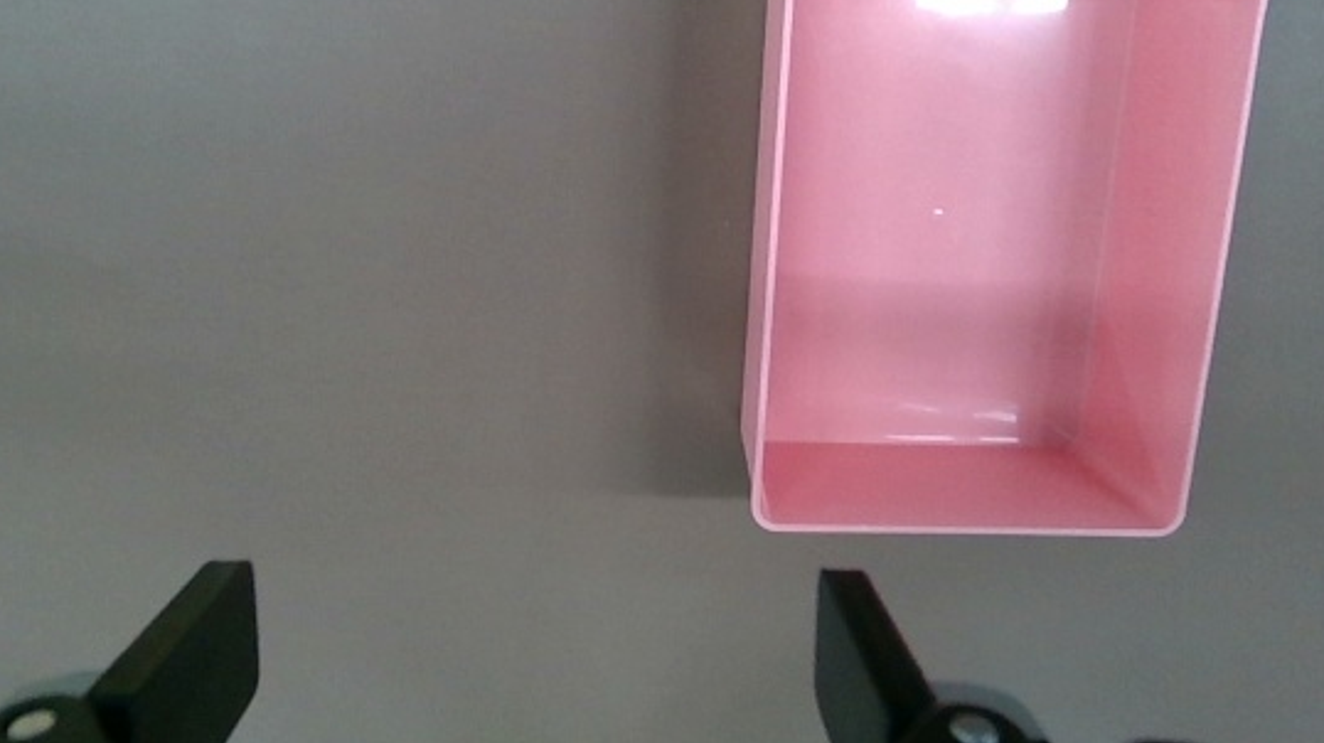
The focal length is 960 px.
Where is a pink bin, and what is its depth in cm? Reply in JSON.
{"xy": [1005, 107], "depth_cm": 57.0}
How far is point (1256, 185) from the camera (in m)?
0.58
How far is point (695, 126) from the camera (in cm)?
57.0
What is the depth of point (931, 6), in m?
0.56
